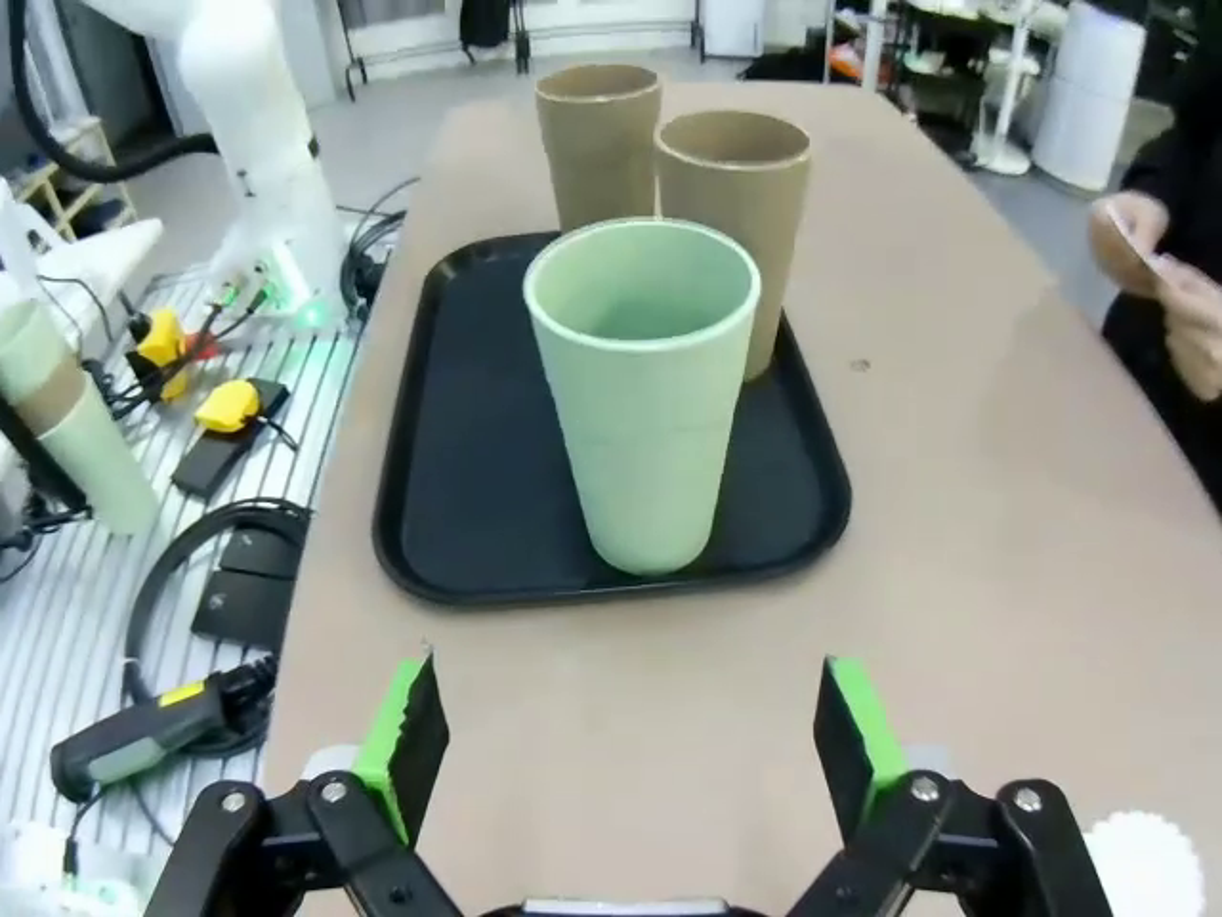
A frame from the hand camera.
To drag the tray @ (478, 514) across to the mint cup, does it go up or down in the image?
up
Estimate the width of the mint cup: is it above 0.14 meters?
no
